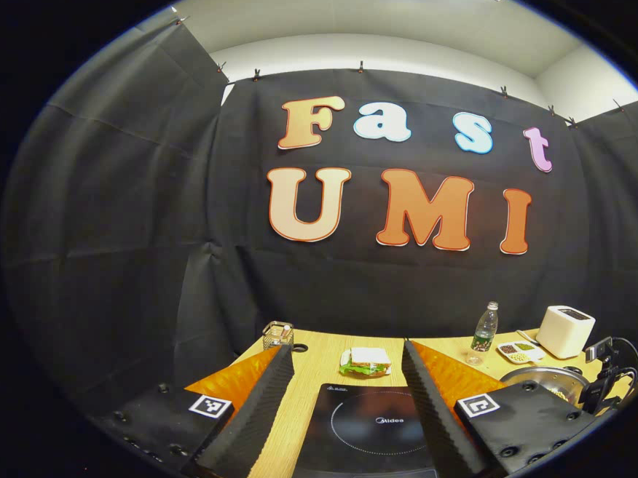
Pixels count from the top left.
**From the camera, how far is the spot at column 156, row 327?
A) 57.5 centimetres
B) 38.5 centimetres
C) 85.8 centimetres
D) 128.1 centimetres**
A

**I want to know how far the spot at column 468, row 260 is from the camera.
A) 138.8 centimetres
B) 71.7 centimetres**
B

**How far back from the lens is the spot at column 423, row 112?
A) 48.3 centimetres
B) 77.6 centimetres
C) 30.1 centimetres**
B

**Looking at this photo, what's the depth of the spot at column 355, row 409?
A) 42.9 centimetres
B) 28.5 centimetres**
B

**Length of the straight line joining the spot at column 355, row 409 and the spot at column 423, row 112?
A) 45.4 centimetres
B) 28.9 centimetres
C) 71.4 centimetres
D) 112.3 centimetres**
D

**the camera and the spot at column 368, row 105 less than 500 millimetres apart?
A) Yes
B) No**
B

